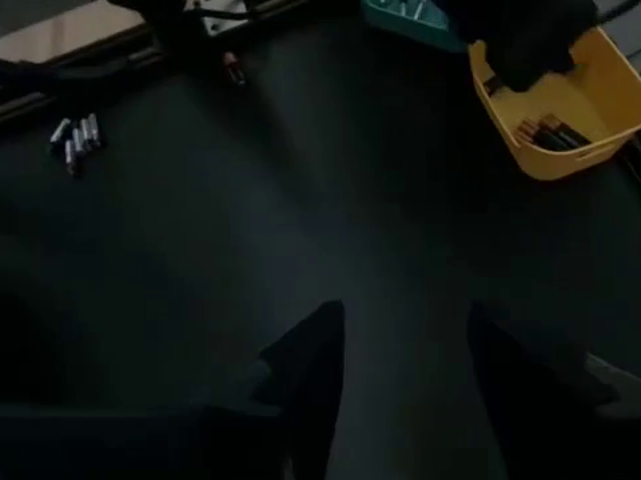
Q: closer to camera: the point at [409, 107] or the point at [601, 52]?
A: The point at [601, 52]
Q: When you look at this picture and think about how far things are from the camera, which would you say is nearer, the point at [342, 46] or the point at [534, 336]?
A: The point at [534, 336]
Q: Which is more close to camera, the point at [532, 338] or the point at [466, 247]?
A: The point at [532, 338]
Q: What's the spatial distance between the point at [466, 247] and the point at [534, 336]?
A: 294 millimetres
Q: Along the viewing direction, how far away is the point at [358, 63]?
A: 470 millimetres
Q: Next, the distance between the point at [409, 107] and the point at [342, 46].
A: 120 millimetres
